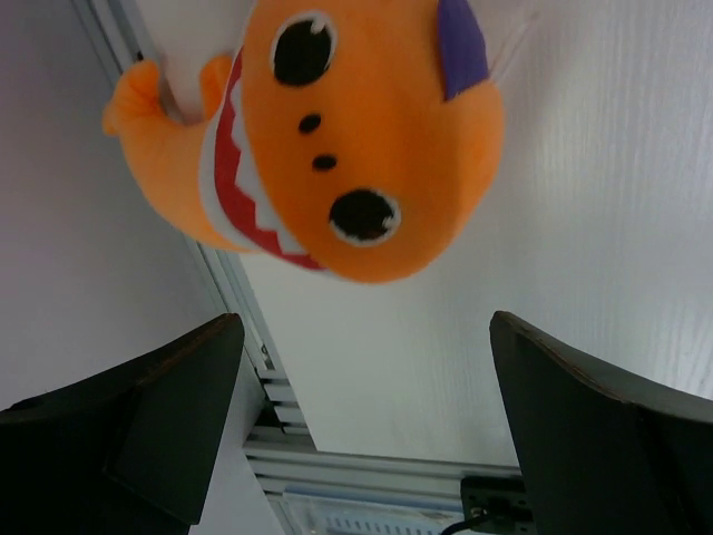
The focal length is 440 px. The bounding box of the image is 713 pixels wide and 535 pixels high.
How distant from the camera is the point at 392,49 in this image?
0.126 metres

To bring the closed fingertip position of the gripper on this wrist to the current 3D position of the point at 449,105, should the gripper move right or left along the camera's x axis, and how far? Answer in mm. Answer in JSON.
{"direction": "right", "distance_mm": 25}

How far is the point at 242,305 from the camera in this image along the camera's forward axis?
0.334m

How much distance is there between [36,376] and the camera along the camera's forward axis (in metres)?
0.236

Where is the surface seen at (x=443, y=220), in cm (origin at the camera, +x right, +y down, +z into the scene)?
(2.7, -1.6, 14.5)

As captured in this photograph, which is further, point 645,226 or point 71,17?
point 71,17

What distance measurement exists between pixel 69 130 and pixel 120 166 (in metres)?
0.038

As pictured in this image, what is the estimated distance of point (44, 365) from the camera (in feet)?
0.789

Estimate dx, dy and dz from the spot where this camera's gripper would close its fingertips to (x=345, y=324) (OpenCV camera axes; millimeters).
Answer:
(-12, 21, 157)

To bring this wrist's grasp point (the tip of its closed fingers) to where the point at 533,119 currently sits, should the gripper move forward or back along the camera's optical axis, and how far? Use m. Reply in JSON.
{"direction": "forward", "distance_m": 0.056}

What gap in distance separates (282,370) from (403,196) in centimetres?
26.8

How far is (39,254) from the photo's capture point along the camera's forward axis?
0.241m

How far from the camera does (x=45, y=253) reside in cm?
24.3

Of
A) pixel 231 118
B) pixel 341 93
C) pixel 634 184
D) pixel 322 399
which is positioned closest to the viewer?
pixel 341 93

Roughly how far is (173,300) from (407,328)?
178 mm

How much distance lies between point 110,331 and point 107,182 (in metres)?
0.098

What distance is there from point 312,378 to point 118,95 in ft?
0.763

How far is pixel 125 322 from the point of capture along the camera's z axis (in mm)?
293

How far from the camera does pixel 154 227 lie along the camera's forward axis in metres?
0.317

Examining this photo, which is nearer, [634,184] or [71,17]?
[634,184]

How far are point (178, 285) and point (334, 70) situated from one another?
0.839ft

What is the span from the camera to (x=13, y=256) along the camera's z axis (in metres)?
0.228

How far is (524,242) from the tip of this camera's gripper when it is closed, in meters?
0.131

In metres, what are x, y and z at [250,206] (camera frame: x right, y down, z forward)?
(-0.040, -0.022, 0.154)

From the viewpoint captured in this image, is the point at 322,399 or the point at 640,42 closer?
the point at 640,42

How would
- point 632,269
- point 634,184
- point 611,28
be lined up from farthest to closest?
point 632,269 > point 634,184 > point 611,28

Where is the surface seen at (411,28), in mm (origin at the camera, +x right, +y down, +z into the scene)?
(14, -70, 126)
